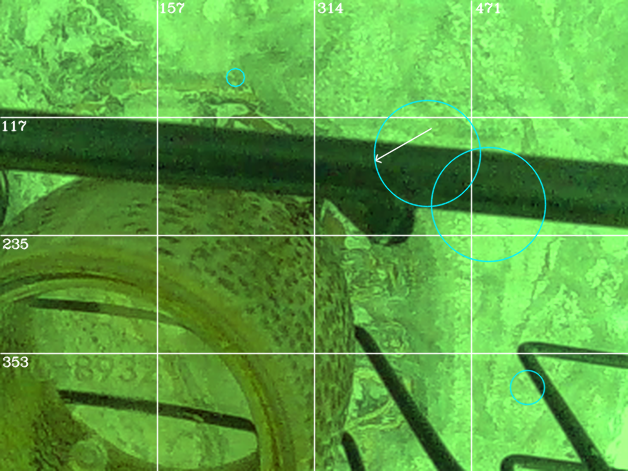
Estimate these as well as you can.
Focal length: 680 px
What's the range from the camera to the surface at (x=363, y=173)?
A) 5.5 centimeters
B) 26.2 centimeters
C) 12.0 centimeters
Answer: A
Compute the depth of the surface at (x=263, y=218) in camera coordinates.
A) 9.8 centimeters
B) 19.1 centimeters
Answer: A
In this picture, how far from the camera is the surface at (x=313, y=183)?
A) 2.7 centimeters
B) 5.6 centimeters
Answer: B
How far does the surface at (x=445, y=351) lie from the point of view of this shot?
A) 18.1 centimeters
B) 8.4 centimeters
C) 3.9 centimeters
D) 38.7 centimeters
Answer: A
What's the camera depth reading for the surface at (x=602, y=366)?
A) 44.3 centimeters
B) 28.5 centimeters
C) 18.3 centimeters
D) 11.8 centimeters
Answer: C
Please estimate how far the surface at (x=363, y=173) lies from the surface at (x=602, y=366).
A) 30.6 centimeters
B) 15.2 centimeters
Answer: B
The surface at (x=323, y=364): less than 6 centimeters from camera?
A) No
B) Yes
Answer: A
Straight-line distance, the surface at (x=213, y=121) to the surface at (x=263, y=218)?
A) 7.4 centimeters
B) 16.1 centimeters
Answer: A
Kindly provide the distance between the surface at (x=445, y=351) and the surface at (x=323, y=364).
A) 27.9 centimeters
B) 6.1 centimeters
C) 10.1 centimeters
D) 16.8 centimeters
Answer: C
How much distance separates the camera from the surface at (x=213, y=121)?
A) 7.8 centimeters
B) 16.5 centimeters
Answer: B
